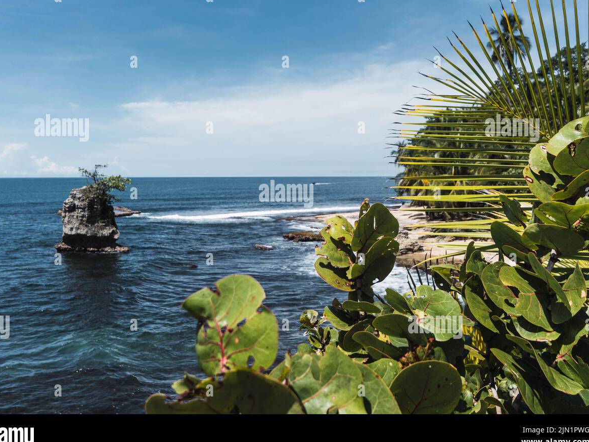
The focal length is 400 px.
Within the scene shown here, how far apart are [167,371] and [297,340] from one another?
5.71 metres

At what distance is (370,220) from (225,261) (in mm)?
35373

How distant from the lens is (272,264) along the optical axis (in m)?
34.1

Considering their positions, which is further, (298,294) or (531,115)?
(298,294)

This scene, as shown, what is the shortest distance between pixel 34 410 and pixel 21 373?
4.06 meters

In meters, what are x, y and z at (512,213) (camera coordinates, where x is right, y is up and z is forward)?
(0.73, 0.02, 1.36)

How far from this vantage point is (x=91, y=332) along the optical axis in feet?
68.9

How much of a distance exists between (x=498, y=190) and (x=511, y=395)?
1.22 meters

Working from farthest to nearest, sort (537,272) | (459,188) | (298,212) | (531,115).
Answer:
(298,212), (531,115), (459,188), (537,272)

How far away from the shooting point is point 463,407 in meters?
1.14

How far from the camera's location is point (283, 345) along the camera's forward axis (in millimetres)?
17072

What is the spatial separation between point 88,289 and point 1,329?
6.60 meters

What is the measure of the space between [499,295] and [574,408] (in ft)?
1.35

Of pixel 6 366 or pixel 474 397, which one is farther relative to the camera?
pixel 6 366

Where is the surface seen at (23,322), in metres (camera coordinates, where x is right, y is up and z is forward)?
(-15.36, -5.77, 22.34)

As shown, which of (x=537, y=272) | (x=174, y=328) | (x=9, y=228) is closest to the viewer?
(x=537, y=272)

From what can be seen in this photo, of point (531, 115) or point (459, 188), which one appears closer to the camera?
point (459, 188)

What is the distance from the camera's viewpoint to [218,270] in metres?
32.7

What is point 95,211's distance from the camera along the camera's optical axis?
38.4m

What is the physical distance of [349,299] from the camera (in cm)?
173

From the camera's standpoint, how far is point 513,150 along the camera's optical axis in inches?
82.1

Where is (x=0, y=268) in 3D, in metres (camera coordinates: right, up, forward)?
(-26.20, -4.27, 35.08)

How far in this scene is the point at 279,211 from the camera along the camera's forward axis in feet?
259
